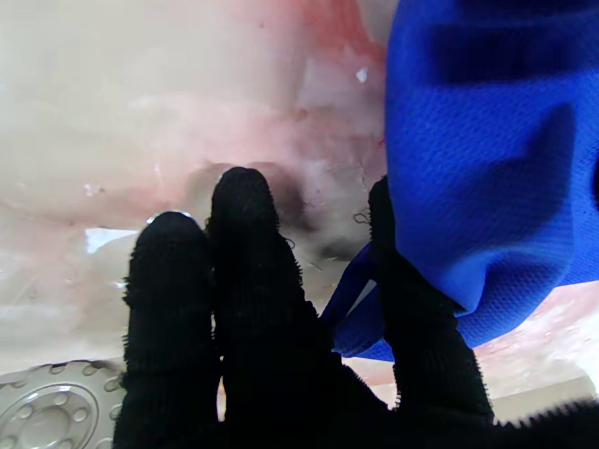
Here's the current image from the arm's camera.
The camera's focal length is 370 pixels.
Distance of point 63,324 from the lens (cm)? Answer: 14.8cm
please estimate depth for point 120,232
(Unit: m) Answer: 0.122m
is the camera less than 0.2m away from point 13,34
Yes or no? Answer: Yes
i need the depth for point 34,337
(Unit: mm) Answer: 150mm
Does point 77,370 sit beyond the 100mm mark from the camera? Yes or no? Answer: Yes
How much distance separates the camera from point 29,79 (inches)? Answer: 3.4in
